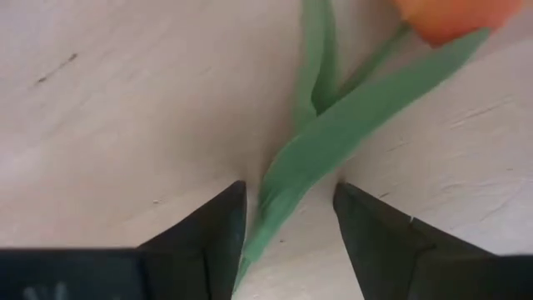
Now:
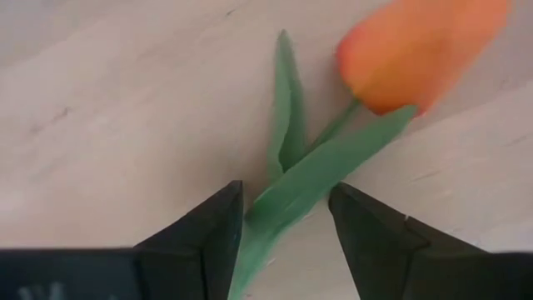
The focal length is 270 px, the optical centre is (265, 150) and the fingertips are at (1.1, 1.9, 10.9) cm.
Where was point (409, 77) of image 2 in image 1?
out of view
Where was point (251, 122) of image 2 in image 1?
[280, 62]
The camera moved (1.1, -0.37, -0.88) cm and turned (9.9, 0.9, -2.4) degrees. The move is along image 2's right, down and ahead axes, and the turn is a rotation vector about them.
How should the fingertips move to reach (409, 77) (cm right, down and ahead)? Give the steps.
Match in image 1: out of view, so can't triangulate
Depth by eye ≈ 9.2 cm
Right of the camera = (x - centre x) * depth / focal length = (409 - 265) * 9.2 / 270 = 4.9 cm
Down from the camera = (y - centre y) * depth / focal length = (77 - 150) * 9.2 / 270 = -2.5 cm
Offset = (right, down, depth) - fingertips = (4.9, -2.5, 9.2) - (1.1, 1.9, 10.9) = (3.8, -4.4, -1.7) cm
Between the fingers? no
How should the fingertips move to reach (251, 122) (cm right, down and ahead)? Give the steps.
Match in image 1: (280, 62)
Lens distortion: small
Corrected for the turn = (280, 62) rotated by (-9.9, -0.9, 2.4) degrees = (278, 112)
Shift in x = 278 - 251 = 27 px
Pixels from centre = 278 - 265 = 13 px
Depth = (focal length * move right - pixels from centre * move ahead) / shift = (270 * 1.1 - 13 * (-0.88)) / 27 = (297 - (-11.44)) / 27 = 308.44 / 27 = 11.4 cm
Right of the camera = (x - centre x) * depth / focal length = (251 - 265) * 11.4 / 270 = -0.6 cm
Down from the camera = (y - centre y) * depth / focal length = (122 - 150) * 11.4 / 270 = -1.2 cm
Offset = (right, down, depth) - fingertips = (-0.6, -1.2, 11.4) - (1.1, 1.9, 10.9) = (-1.7, -3.1, 0.5) cm
Between the fingers? no
